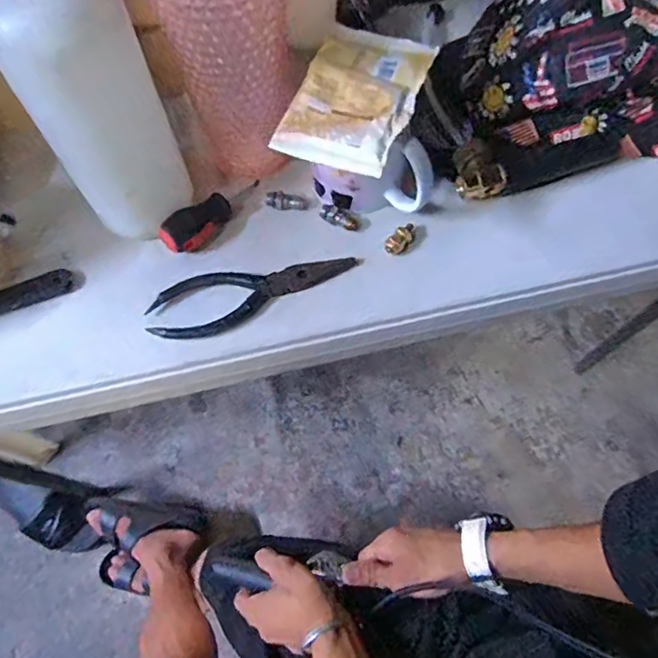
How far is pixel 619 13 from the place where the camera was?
15.58 inches

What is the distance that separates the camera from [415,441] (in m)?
1.10

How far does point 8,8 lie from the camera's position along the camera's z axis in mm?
285

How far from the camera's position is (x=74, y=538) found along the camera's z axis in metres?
1.03

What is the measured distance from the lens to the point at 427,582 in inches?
18.36

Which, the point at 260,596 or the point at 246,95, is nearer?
the point at 246,95

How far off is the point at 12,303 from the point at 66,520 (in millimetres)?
769

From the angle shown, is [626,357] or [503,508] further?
[626,357]

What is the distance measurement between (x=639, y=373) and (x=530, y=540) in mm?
880

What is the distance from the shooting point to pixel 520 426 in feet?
3.61

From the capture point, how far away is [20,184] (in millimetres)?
470

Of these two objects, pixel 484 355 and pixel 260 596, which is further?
pixel 484 355

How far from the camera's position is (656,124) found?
1.488ft

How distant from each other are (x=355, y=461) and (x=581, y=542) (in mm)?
672

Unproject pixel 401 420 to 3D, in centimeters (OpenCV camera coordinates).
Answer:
(15.2, 19.2, 111.2)

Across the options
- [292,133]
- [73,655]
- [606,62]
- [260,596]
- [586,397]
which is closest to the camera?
[292,133]

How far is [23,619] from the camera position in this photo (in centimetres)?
98.0

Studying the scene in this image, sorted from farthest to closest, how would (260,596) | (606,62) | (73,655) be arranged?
(73,655) → (260,596) → (606,62)

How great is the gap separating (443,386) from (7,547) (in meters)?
0.93

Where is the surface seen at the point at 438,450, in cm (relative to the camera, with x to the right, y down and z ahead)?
(22.5, 25.1, 109.2)

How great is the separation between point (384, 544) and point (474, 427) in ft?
2.13

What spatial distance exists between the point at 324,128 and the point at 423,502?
86.3 centimetres

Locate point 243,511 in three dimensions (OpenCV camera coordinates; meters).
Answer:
(-0.170, 0.365, 1.047)
